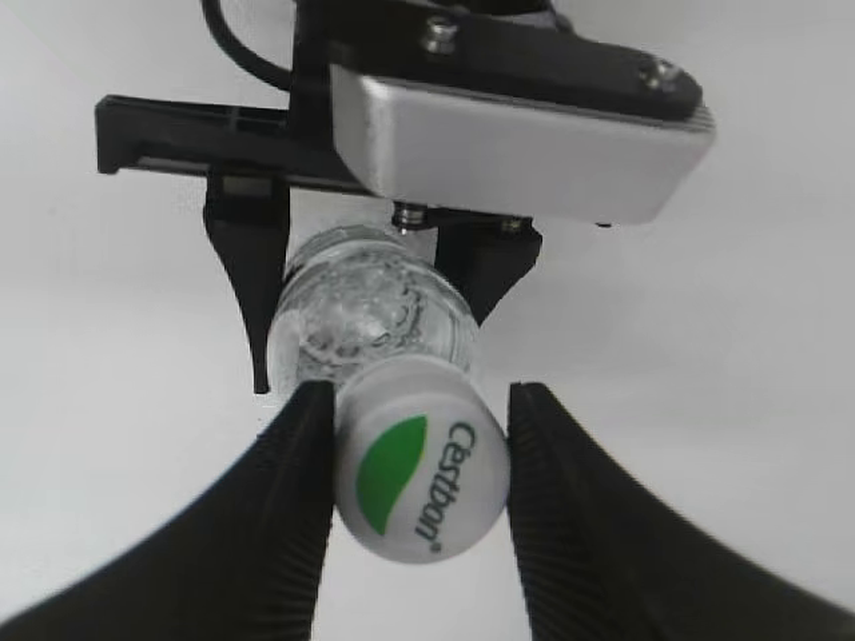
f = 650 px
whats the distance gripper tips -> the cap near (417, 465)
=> 1.7 centimeters.
